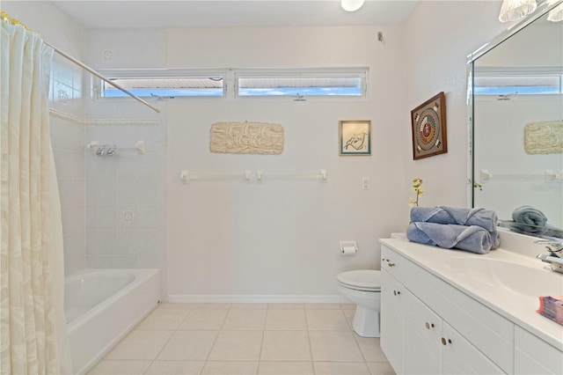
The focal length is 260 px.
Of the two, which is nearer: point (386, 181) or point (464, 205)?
point (464, 205)

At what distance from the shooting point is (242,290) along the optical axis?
2463 mm

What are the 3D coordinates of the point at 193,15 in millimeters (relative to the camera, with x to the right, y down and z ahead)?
(-752, -1463, 2244)

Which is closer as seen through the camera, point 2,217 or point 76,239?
point 2,217

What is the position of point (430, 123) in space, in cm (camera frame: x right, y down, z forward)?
(109, -47, 193)

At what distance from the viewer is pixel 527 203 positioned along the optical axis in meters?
1.20

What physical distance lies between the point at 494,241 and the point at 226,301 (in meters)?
2.10

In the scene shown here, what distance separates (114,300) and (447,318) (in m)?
2.00

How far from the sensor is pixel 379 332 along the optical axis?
1891mm

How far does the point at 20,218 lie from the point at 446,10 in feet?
8.65

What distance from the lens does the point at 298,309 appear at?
2324 mm

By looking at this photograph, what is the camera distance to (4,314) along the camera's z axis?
3.40 ft

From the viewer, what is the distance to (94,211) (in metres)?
2.44

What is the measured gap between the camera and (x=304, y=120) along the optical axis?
2.44m

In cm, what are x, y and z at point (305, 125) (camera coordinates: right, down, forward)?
(22, -57, 244)

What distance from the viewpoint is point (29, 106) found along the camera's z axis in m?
1.12

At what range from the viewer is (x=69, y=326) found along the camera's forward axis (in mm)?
1496

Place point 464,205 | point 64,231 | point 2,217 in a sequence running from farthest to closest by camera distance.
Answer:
point 64,231
point 464,205
point 2,217

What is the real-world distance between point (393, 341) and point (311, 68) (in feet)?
7.25

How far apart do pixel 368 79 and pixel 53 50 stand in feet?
7.46

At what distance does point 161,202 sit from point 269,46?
176cm

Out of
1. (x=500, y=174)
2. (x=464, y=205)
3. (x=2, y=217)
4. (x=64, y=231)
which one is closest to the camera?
(x=2, y=217)

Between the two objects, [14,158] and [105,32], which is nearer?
[14,158]
